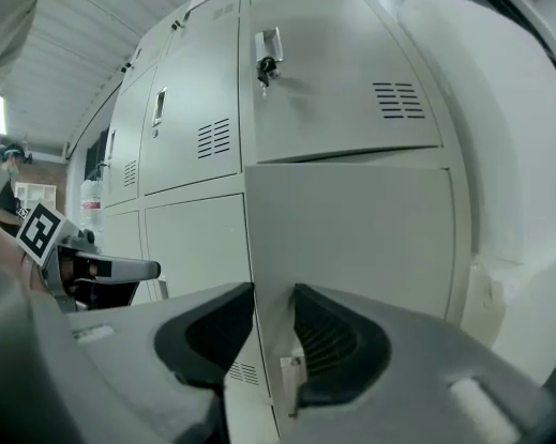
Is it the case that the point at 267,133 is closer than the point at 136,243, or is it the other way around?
the point at 267,133

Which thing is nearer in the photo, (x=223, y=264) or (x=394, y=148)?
(x=394, y=148)

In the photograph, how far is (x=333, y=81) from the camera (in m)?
0.169

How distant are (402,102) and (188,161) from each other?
0.359 metres

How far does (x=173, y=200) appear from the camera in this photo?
276 millimetres

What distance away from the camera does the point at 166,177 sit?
0.279 meters

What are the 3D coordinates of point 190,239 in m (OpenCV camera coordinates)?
(-0.156, 0.033, 0.268)

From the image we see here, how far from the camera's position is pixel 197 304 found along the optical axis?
0.247 ft

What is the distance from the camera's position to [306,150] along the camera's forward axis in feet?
0.614

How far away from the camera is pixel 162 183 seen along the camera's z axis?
0.284m

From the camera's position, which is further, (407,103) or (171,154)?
(171,154)

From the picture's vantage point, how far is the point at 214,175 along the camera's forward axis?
9.64 inches

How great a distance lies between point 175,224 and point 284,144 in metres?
0.245

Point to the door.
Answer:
(360, 239)

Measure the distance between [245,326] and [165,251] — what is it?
28.1 cm

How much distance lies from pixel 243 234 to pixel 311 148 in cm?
15.3

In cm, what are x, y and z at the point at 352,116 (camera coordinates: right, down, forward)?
(9.8, -13.4, 17.1)

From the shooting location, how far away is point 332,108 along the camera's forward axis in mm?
175
